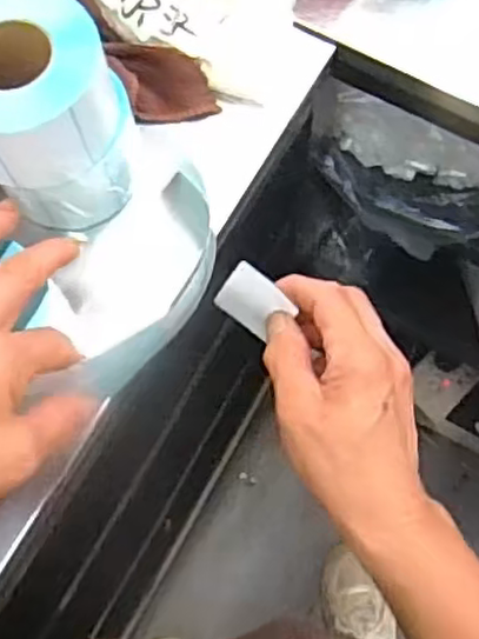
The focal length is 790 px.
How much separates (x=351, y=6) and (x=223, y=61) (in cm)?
10.8

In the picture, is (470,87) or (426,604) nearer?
(426,604)

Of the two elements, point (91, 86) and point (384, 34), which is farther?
point (384, 34)

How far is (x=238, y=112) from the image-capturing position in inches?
19.40

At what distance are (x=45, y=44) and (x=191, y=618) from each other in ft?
3.719

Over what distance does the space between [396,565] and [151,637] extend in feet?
3.411

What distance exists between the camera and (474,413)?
122.9 centimetres

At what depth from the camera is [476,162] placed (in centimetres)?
67.0

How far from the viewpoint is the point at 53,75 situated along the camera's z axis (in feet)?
1.177

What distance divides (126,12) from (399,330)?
32.92 inches

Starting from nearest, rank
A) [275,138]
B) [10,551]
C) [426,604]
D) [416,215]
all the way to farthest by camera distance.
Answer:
[426,604], [10,551], [275,138], [416,215]

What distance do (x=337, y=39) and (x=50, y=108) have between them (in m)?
0.239

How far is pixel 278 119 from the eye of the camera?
49.2cm

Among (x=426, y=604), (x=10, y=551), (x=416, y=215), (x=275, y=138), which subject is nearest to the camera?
(x=426, y=604)

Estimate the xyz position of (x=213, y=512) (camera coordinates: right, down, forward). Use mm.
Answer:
(-41, 311, 1338)

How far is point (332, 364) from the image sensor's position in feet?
1.256

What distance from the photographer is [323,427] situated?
1.226 ft

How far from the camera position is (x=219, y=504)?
52.75 inches

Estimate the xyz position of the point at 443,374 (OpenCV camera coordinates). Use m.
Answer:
(0.311, 0.082, 1.209)

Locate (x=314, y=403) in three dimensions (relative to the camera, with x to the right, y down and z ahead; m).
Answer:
(0.036, 0.039, 0.379)

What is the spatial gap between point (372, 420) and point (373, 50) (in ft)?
0.902

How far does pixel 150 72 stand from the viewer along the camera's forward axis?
478mm

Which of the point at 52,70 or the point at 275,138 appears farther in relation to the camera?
the point at 275,138
